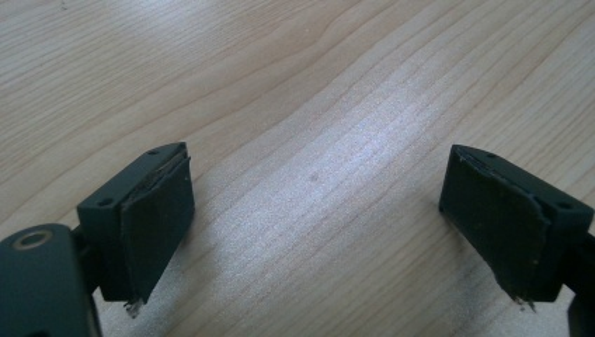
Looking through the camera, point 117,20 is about 5.3 inches away.
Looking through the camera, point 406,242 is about 3.8 inches away.
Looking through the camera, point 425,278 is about 3.7 inches away.
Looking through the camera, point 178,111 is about 4.6 inches away.
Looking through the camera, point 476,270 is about 3.7 inches away.
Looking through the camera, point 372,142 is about 4.4 inches away.
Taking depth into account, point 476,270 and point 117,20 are 6.8 inches apart.
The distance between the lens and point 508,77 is 5.0 inches.
